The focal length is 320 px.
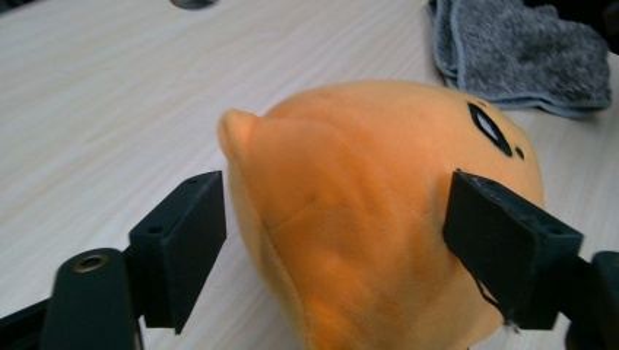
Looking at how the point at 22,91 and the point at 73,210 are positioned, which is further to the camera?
the point at 22,91

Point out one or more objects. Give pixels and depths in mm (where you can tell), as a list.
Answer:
- black stitched eye [488,129]
- toy [380,219]: 93 mm

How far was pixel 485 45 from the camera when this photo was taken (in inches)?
10.66

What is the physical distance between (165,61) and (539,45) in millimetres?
328

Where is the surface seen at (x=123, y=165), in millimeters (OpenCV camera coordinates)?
(-125, -7, 211)

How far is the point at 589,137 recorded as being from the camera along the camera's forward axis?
0.875ft

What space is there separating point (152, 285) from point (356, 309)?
0.056 metres

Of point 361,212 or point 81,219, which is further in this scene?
point 81,219

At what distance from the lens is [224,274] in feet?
0.593

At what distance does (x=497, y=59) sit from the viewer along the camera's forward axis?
0.895ft

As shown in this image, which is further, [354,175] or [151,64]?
[151,64]

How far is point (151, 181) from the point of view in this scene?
20.7 centimetres

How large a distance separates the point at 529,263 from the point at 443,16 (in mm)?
309

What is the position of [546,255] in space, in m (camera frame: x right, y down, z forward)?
(0.048, 0.016, 0.064)

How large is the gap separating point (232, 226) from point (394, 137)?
13.0 cm

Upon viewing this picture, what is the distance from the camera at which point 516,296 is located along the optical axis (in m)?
0.069

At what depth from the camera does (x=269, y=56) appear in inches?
11.06

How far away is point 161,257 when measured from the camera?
0.064m
